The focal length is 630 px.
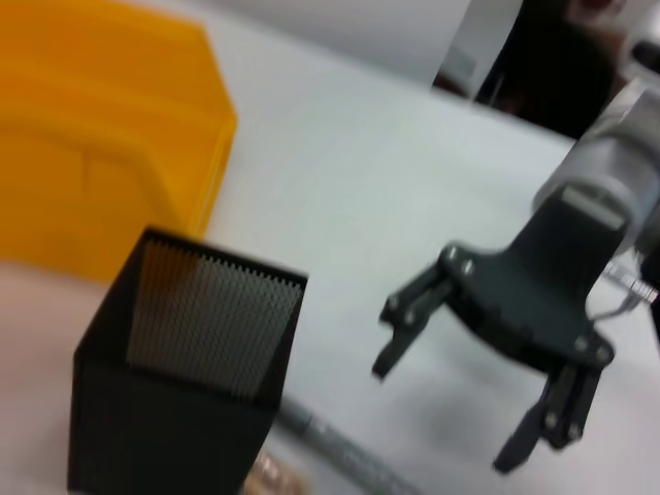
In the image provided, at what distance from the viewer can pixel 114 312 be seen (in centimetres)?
24.3

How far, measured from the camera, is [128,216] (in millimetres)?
328

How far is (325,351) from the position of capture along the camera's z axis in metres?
0.39

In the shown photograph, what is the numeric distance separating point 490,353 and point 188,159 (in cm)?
25.1

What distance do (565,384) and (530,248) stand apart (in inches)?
2.60

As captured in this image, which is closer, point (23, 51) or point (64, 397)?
point (64, 397)

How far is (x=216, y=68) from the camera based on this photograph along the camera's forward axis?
403 mm

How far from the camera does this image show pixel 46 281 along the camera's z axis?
0.36 m

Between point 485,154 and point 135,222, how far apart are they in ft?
1.33

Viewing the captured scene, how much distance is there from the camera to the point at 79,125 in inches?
11.32

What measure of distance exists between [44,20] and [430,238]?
31.0 centimetres

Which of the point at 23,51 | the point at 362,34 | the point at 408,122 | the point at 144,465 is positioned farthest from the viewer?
the point at 362,34

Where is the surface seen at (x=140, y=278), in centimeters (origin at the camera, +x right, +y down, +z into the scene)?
(-7.9, 1.2, 27.5)

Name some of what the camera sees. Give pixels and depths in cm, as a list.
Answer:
- holder (187,392): 21.9 cm
- glue (340,454): 33.6 cm

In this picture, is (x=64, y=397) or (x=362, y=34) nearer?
(x=64, y=397)

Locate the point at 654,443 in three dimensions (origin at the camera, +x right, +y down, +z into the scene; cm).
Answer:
(21.9, 12.8, 42.0)

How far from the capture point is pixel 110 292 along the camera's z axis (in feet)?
0.78

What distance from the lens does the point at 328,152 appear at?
1.805ft
